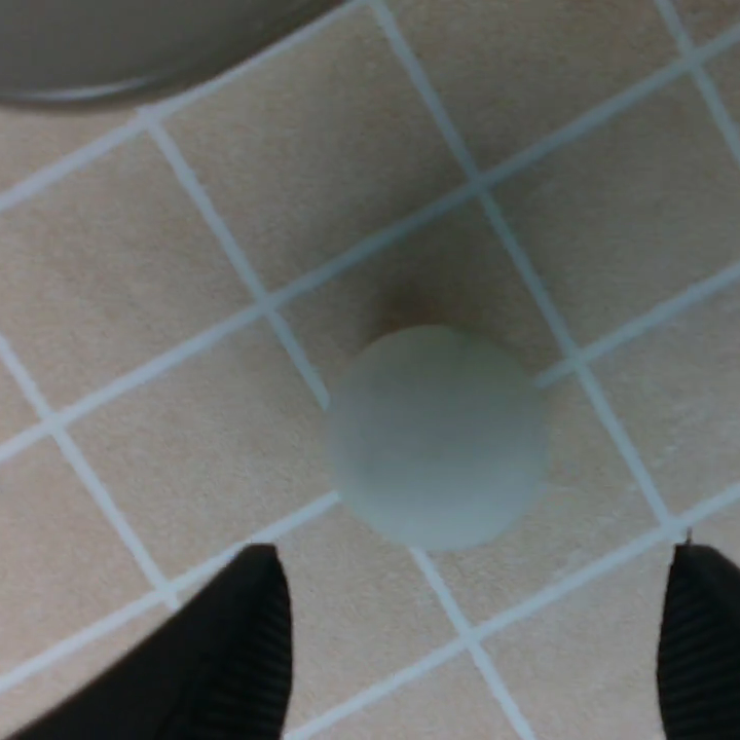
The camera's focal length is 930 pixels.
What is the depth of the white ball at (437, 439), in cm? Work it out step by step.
True span ≈ 4.0 cm
Edge pixels: (437, 326), (437, 549)
Span in pixels = 549 - 326 = 223 px
Distance = focal length * true span / span in pixels = 930 * 4.0 / 223 = 16.7 cm
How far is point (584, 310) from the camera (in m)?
0.183
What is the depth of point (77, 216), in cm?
17.5
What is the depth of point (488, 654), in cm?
19.1
